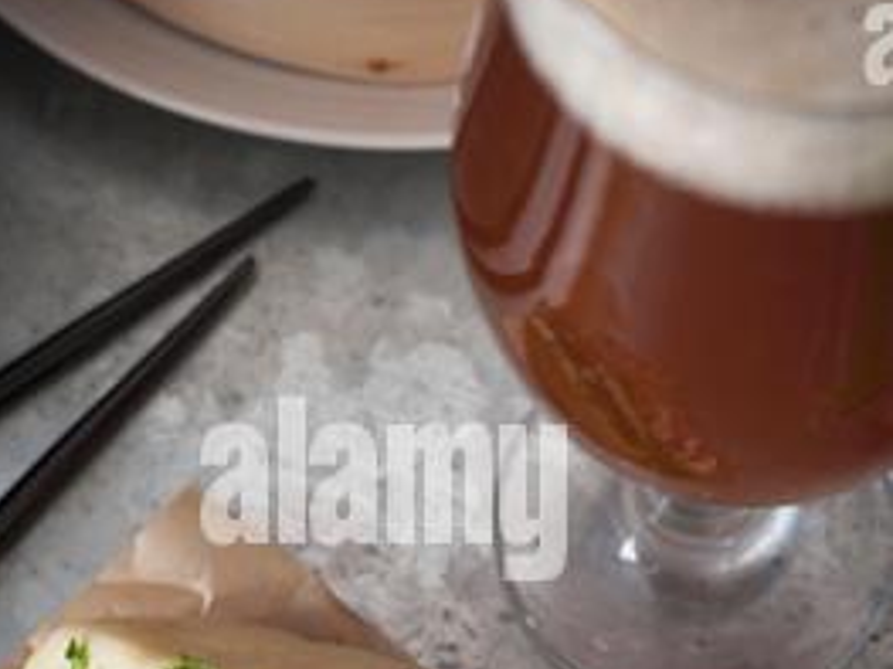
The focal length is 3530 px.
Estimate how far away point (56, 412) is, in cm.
68.9
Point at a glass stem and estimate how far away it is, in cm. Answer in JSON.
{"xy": [701, 541], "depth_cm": 68.6}
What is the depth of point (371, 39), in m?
0.68
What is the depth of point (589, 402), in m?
0.58
